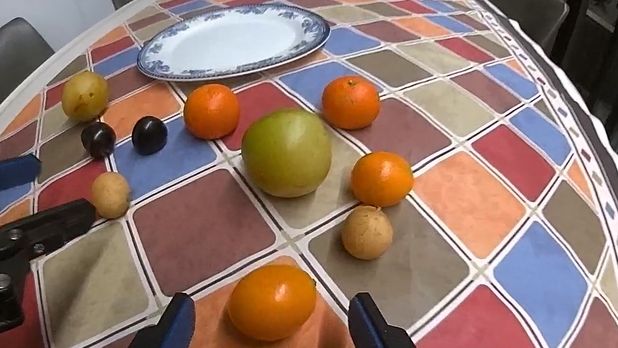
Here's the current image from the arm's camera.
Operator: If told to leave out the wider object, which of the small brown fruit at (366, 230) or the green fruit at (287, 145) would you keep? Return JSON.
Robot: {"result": "the small brown fruit"}
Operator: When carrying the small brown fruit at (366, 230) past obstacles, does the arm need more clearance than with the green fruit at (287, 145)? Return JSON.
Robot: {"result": "no"}
